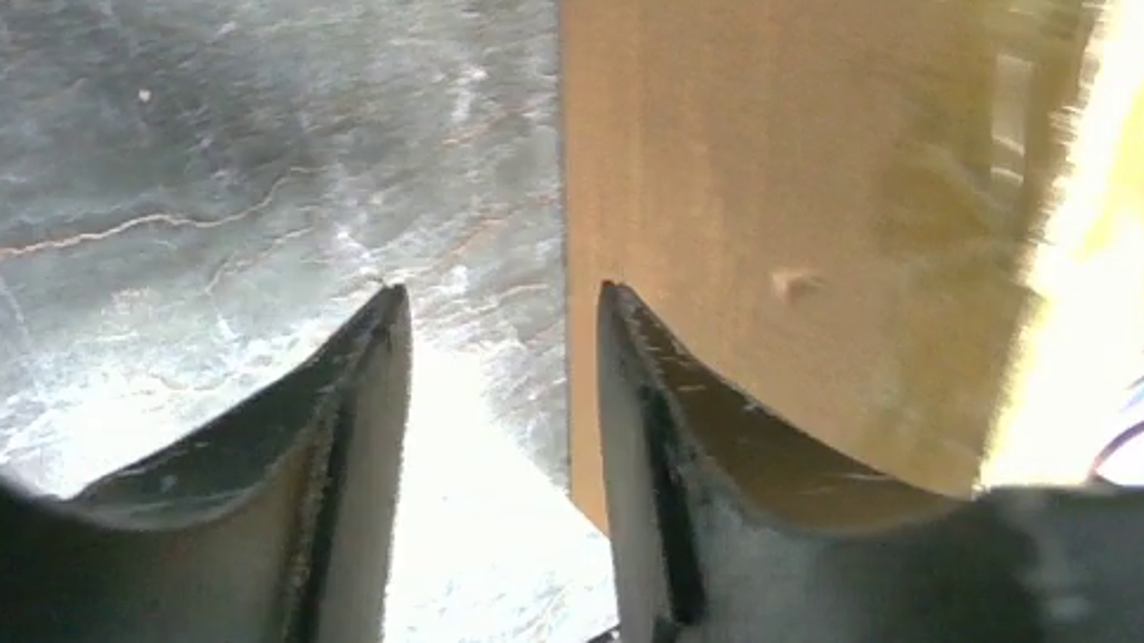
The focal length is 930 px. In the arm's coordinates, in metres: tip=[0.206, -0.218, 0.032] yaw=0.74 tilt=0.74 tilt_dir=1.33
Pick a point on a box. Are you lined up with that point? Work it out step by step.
Box: at (894, 109)
Spot straight below the gripper: (403, 242)
Error right in the image ≈ 0.030 m
Error up in the image ≈ 0.042 m
Image right, in the arm's axes = (cos(yaw), sin(yaw)) = (cos(0.74), sin(0.74)) = (0.738, 0.674)
Image up, in the arm's axes = (-sin(yaw), cos(yaw)) = (-0.674, 0.738)
Move = error right × image right + error up × image up = 0.030 × (0.738, 0.674) + 0.042 × (-0.674, 0.738) = (-0.006, 0.051) m
Goal = tip + move = (0.206, -0.218) + (-0.006, 0.051) = (0.200, -0.167) m
Distance to move = √((-0.006)² + 0.051²) = 0.051 m
Lined up (within 0.02 m)? 0.051 ≥ 0.02, so no
